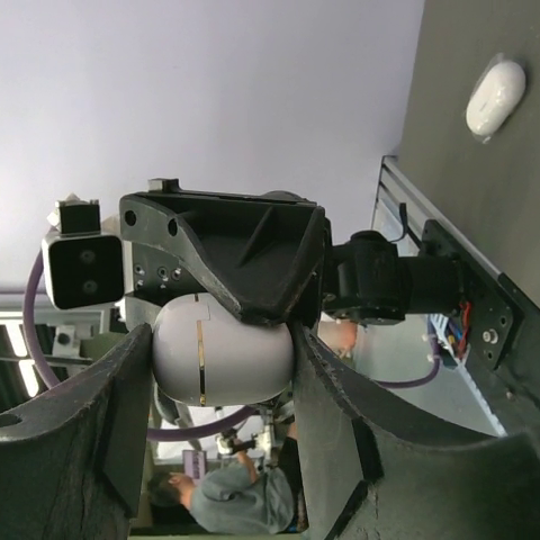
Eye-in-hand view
Q: Please estimate the fingertips' distance from the white charging case @ <213, 360>. (in millimeters) Answer in JSON.
A: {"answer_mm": 24}
